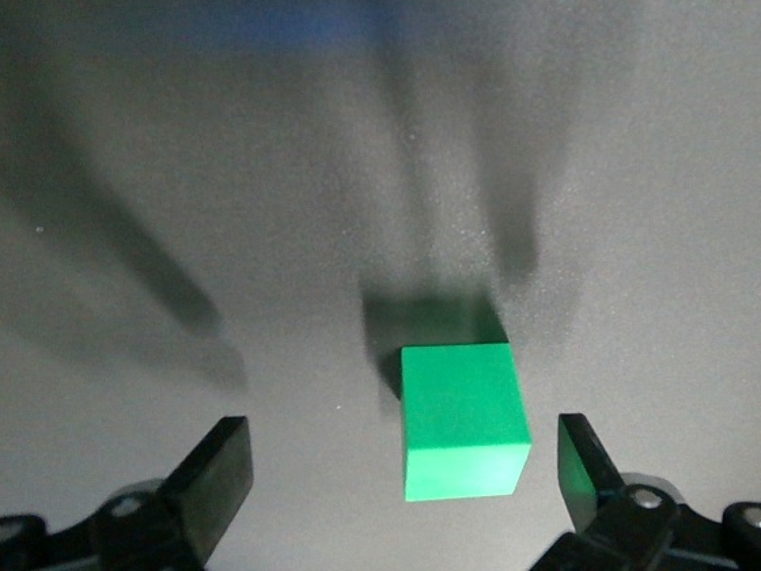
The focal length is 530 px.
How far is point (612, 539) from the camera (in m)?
0.09
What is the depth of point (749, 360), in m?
0.19
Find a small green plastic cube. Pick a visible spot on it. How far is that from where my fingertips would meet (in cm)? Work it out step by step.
Where the fingertips would meet: pixel (406, 449), depth ≈ 16.4 cm
Small green plastic cube: pixel (462, 420), depth ≈ 15.0 cm
Ahead = object depth − fingertip depth = 15.0 − 16.4 = -1.4 cm
Right of the fingertips ≈ 1.7 cm
Down from the fingertips ≈ -1.4 cm
Total distance = √(ahead² + right² + down²) = √((-1.4)² + 1.7² + (-1.4)²) = 2.6 cm
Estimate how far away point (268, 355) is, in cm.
16.1
